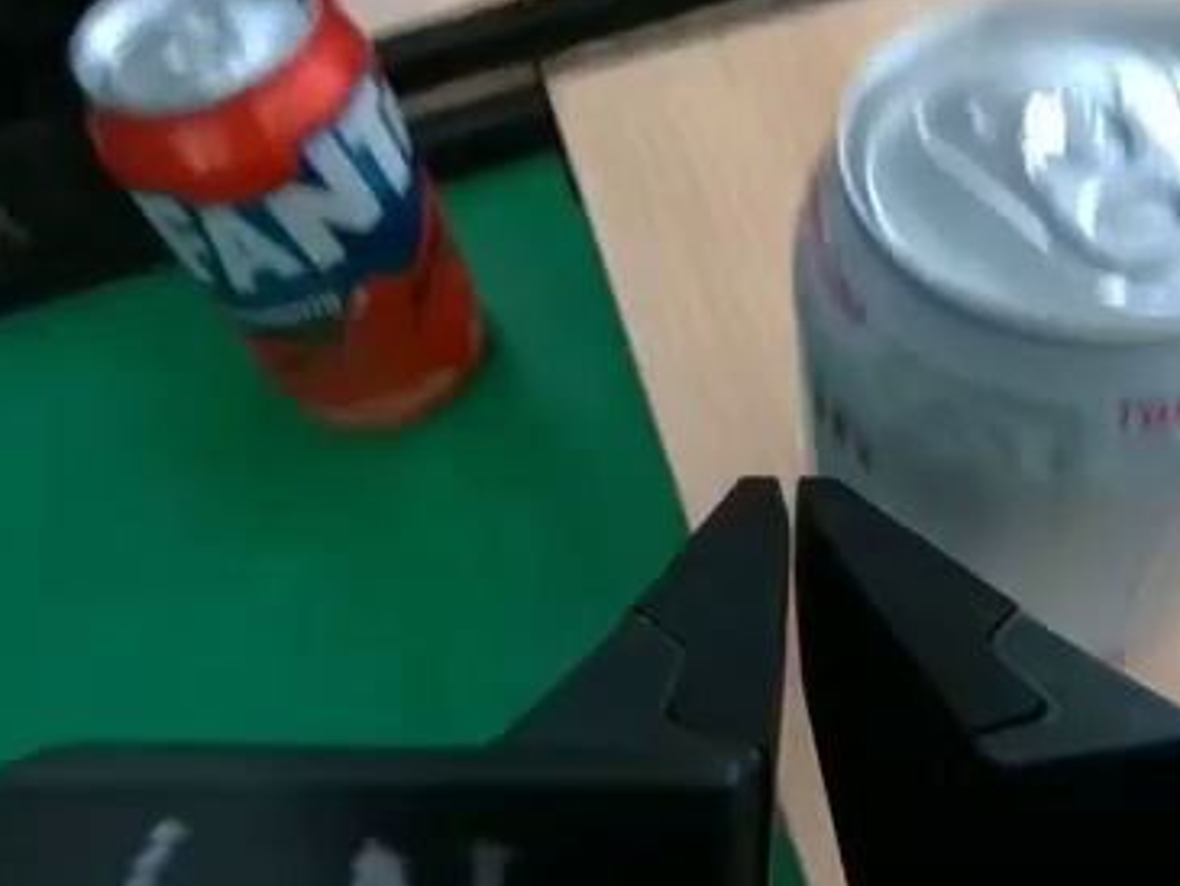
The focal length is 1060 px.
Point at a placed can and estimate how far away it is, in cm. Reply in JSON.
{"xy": [247, 118], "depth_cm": 21.8}
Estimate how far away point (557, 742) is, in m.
0.057
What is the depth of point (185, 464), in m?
0.305
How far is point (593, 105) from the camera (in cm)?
31.4
